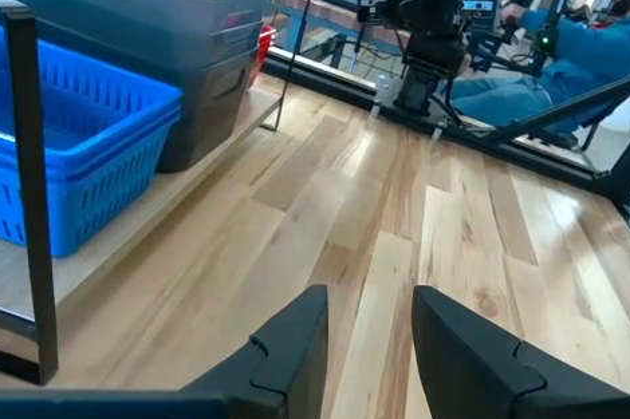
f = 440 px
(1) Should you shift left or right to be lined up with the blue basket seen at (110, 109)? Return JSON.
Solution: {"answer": "left"}
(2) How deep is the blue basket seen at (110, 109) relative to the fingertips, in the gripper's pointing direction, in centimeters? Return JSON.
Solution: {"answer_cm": 18.6}
